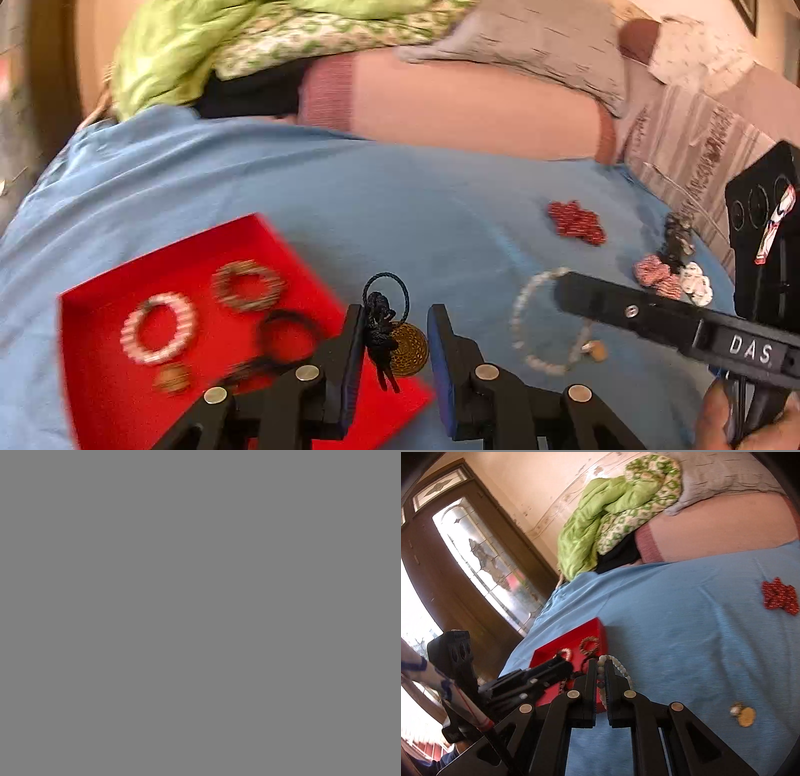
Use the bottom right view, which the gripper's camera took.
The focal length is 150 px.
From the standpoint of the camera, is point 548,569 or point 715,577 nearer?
point 715,577

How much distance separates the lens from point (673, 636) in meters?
0.255

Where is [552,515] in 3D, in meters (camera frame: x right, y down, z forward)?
(-0.340, -0.812, 0.899)

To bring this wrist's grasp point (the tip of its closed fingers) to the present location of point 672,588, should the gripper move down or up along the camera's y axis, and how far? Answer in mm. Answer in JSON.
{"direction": "up", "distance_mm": 129}

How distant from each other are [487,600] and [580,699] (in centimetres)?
112.8

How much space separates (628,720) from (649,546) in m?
0.593

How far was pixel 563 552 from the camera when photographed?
0.775 metres

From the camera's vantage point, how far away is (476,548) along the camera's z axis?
2.573 ft

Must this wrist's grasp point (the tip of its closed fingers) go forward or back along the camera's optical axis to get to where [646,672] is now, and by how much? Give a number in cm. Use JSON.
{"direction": "forward", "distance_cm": 10.7}

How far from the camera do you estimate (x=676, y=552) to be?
17.75 inches

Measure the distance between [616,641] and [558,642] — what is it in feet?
0.604

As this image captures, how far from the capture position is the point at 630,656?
0.929 feet

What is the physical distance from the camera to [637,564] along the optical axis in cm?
61.0

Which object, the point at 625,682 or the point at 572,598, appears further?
the point at 572,598

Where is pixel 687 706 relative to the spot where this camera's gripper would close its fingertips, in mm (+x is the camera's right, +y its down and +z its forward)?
(117, 72, 25)

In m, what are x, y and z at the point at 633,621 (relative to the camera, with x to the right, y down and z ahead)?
(0.084, -0.007, 0.359)

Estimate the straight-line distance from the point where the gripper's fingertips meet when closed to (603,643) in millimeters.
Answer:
195

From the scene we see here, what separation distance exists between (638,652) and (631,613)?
0.133 metres

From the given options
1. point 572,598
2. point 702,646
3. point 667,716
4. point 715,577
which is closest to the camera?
point 667,716

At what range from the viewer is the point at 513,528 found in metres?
0.968

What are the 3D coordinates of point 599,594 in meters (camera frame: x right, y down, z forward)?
(0.006, -0.108, 0.567)

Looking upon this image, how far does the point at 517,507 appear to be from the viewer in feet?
3.051

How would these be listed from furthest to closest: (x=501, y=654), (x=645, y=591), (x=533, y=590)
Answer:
(x=533, y=590) → (x=501, y=654) → (x=645, y=591)

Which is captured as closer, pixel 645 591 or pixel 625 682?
pixel 625 682

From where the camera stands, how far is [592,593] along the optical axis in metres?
0.594

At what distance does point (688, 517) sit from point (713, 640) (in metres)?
0.429

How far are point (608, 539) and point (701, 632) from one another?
1.809 feet
